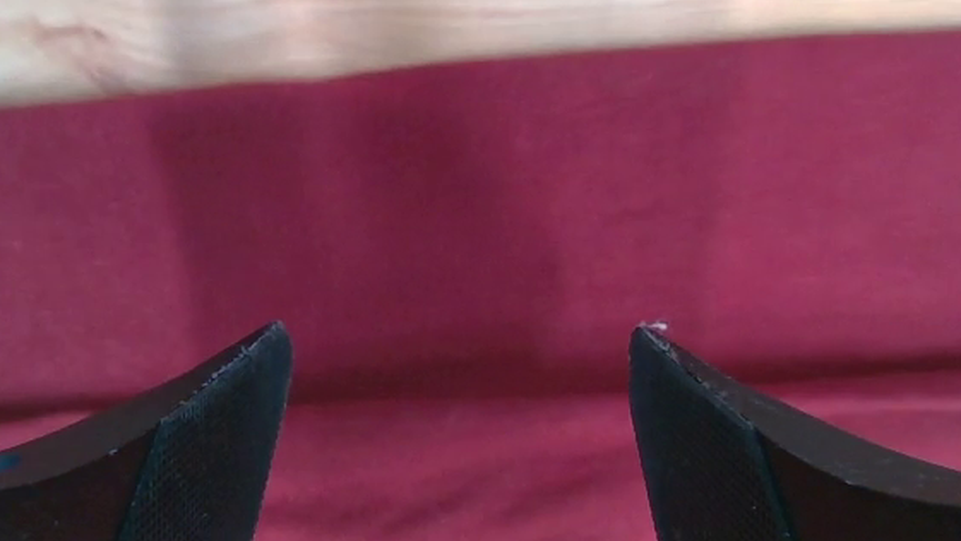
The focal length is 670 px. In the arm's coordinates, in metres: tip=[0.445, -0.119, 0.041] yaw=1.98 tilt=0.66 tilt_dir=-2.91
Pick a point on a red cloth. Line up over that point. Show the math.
Red cloth: pixel (459, 235)
Where the gripper would land: (443, 312)
Error right in the picture: about 0.005 m
Error up in the picture: about 0.021 m
Picture right, in the arm's axes = (cos(yaw), sin(yaw)) = (cos(1.98), sin(1.98)) = (-0.398, 0.917)
Picture up, in the arm's axes = (-sin(yaw), cos(yaw)) = (-0.917, -0.398)
Move = error right * picture right + error up * picture up = 0.005 * (-0.398, 0.917) + 0.021 * (-0.917, -0.398) = (-0.021, -0.004) m
Goal = tip + move = (0.445, -0.119) + (-0.021, -0.004) = (0.424, -0.123) m
Distance to move = sqrt((-0.021)^2 + (-0.004)^2) = 0.021 m
Already lined up (within 0.02 m)? 0.021 >= 0.02, so no
